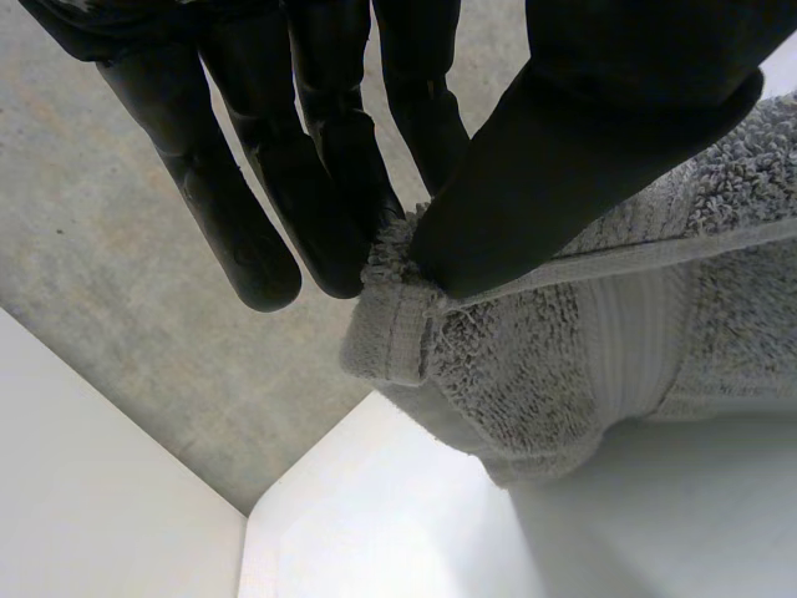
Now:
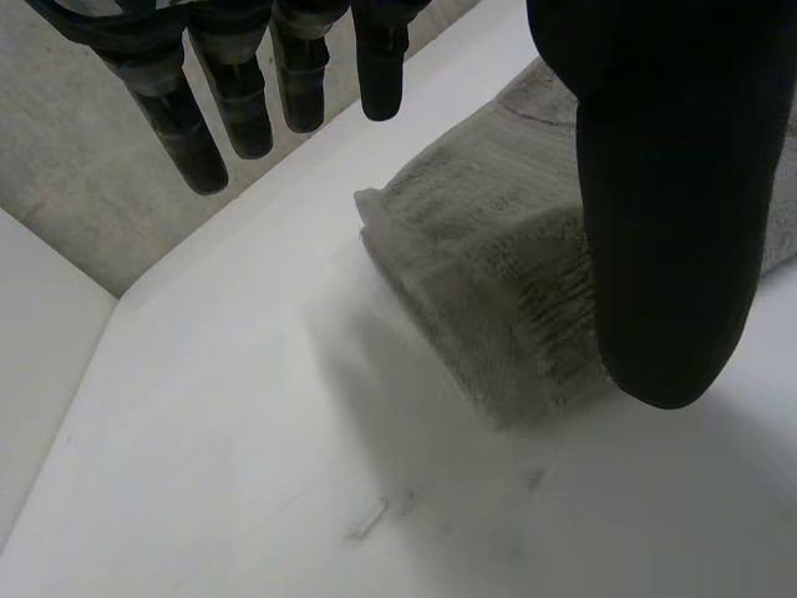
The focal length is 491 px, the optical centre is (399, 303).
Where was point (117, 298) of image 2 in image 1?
[246, 516]
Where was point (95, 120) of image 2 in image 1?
[237, 372]
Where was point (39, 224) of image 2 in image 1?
[188, 457]
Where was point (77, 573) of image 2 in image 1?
out of view
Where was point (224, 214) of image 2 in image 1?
[336, 437]
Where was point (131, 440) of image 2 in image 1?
out of view
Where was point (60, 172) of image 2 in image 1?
[208, 414]
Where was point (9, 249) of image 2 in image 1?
[174, 486]
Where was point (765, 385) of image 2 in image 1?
out of view
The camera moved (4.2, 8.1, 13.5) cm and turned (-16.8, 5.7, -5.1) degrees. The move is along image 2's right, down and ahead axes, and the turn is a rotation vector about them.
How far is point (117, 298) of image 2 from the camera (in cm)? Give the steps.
In image 1: (246, 516)
Lens distortion: small
Corrected for the turn = (246, 516) rotated by (16.8, -5.7, 5.1) degrees = (192, 349)
Shift in x = 192 - 117 = 75 px
Pixels from centre = 192 - 399 = -207 px
Depth = (focal length * move right - pixels from centre * move ahead) / shift = (491 * 4.2 - (-207) * 13.5) / 75 = (2062.2 - (-2794.5)) / 75 = 4856.7 / 75 = 64.8 cm
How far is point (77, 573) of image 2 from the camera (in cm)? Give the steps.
In image 1: out of view, so can't triangulate
Estimated depth ≈ 23.2 cm
